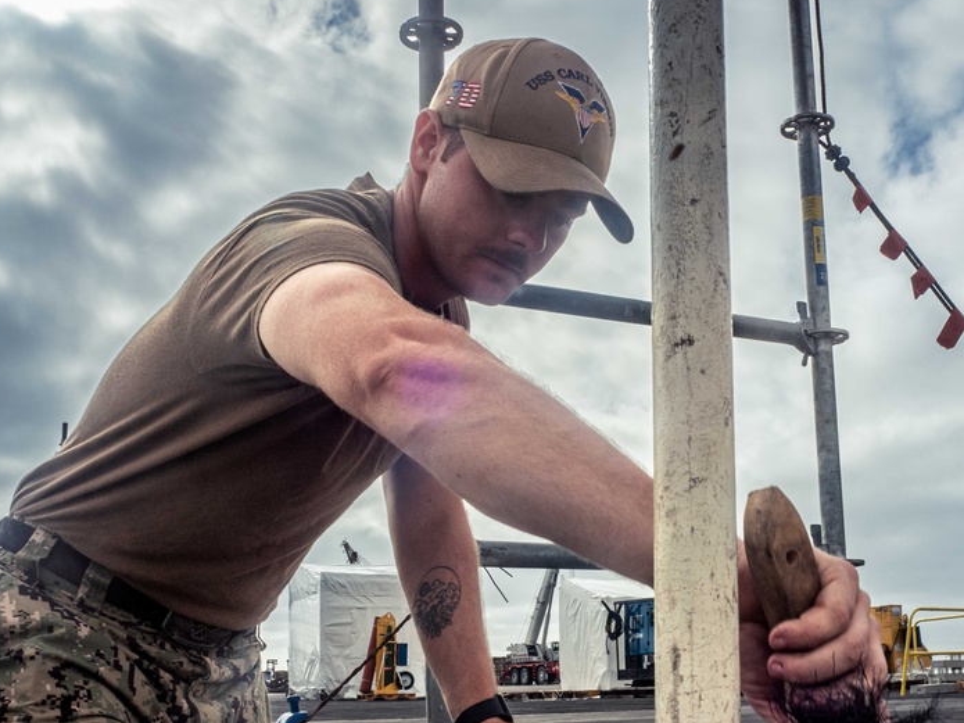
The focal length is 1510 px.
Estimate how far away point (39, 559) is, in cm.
161.0
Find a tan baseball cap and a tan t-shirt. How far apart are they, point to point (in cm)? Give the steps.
Tan baseball cap: at (534, 121), depth ≈ 154.0 cm
Tan t-shirt: at (219, 425), depth ≈ 155.0 cm
Offset in the image plane ≈ 44.8 cm
Depth offset = 155.0 - 154.0 = 1.0 cm
Straight-line distance = √(offset in the image plane² + depth offset²) = √(44.8² + 1.0²) = 44.8 cm
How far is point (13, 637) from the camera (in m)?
1.549
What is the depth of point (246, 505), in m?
1.635
